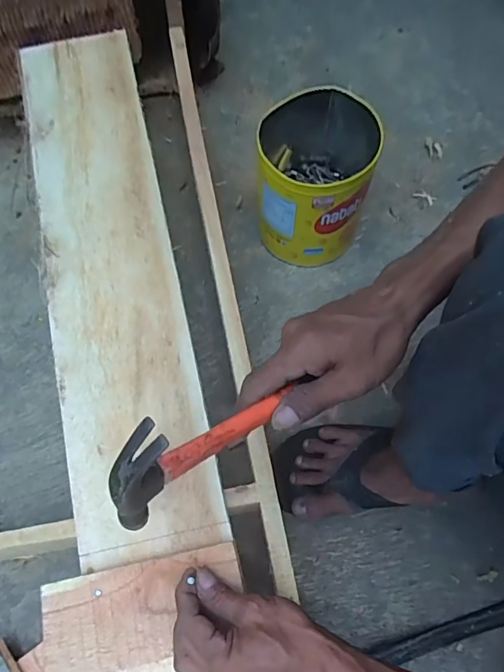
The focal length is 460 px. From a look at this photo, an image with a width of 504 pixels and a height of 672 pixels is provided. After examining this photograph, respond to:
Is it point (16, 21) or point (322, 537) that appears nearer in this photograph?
point (322, 537)

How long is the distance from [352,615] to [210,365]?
372mm

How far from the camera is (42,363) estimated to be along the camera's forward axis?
65.4 cm

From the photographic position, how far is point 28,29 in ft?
2.275

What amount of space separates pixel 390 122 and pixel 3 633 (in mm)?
956

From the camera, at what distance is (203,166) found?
651 mm

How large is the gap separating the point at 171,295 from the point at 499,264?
37.1 cm

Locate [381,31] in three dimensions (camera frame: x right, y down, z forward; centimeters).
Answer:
(22.2, -50.8, 93.0)

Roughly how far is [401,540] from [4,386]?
1.866ft

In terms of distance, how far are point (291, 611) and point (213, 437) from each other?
0.151 metres

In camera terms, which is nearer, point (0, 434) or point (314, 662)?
point (314, 662)

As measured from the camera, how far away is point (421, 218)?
29.96 inches

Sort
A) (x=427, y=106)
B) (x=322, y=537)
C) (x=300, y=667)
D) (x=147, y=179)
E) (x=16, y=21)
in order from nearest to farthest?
(x=300, y=667), (x=322, y=537), (x=147, y=179), (x=16, y=21), (x=427, y=106)

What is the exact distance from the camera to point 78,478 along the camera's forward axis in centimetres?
44.1

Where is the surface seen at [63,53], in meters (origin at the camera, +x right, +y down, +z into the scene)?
(-0.246, -0.352, 0.673)

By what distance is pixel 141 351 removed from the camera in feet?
1.647

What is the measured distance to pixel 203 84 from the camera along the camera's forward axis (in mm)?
873

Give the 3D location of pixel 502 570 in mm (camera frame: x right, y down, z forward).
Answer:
(305, 287, 526)

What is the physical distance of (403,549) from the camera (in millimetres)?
537

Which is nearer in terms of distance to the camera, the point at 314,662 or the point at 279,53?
the point at 314,662

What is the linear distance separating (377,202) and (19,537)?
2.249 feet

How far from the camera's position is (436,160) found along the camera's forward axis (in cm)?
81.3

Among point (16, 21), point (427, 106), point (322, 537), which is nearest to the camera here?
point (322, 537)
